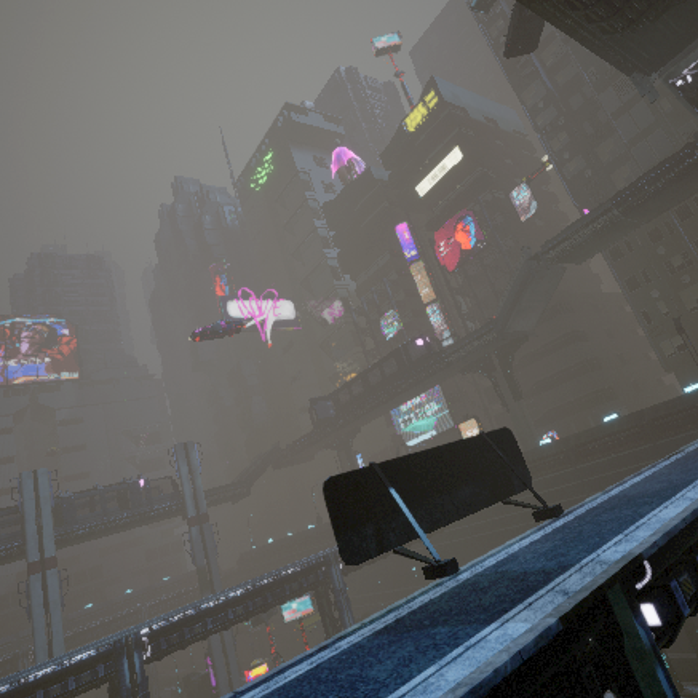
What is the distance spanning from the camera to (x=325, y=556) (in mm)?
38382

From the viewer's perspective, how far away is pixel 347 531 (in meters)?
12.4

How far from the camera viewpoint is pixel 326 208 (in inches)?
2987

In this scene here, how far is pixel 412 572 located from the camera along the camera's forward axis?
50731 millimetres

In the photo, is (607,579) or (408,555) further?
(408,555)

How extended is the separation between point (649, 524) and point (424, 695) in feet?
19.8

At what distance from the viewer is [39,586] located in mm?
48452

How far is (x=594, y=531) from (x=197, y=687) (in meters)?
60.4

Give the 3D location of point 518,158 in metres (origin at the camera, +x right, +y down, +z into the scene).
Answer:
(21.37, -23.93, 61.15)

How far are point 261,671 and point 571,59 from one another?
73.0m

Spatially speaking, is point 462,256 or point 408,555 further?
point 462,256

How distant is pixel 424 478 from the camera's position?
1432 centimetres

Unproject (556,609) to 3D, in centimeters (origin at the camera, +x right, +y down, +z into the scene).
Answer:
(263, 325, 652)

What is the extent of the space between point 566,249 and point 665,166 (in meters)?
8.36

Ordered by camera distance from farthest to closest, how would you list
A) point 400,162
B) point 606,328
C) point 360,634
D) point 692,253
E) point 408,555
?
point 400,162, point 606,328, point 692,253, point 408,555, point 360,634

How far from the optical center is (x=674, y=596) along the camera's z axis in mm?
8777

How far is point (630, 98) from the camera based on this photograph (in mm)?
39864

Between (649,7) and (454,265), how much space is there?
3697 centimetres

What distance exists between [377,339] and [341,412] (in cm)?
1528

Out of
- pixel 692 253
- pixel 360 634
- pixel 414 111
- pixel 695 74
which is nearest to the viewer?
pixel 360 634

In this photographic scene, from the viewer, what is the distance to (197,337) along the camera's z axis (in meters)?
45.4

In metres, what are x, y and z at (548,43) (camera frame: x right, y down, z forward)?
(19.57, -29.85, 46.51)

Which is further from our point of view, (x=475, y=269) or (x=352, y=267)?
(x=352, y=267)
